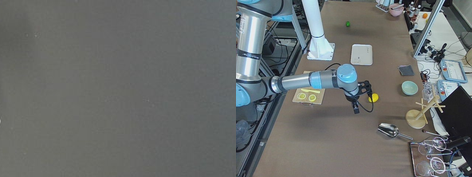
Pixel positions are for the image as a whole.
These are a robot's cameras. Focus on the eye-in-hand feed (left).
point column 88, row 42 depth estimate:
449 mm
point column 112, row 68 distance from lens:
446 mm
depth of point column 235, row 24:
461 mm
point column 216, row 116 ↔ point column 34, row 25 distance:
241 mm
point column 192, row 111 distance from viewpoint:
443 mm
